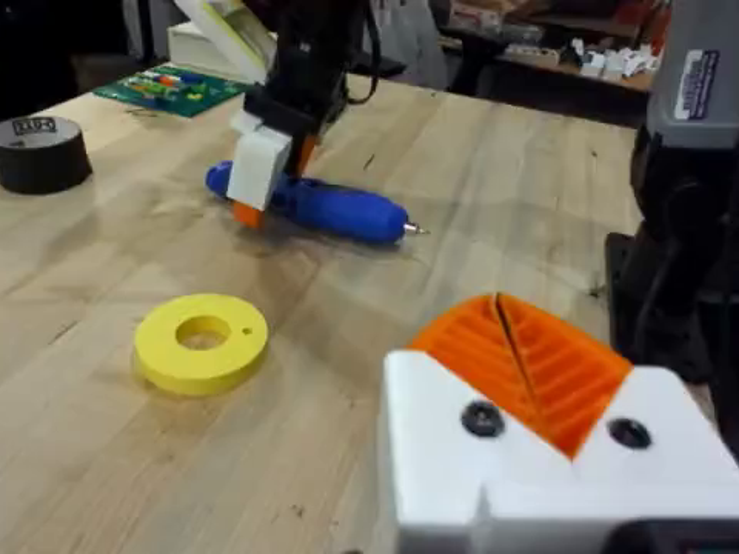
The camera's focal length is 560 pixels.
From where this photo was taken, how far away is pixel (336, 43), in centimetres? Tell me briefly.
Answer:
Pixel (336, 43) sits 42.5 cm from the camera.
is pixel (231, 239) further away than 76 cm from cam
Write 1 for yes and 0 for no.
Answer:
0
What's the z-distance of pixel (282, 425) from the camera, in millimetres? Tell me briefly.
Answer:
Pixel (282, 425) sits 350 mm from the camera.
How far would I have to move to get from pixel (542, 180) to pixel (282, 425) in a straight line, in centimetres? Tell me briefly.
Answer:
The Euclidean distance from pixel (542, 180) to pixel (282, 425) measures 49.1 cm.
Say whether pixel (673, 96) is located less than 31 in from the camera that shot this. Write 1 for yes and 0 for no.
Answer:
1
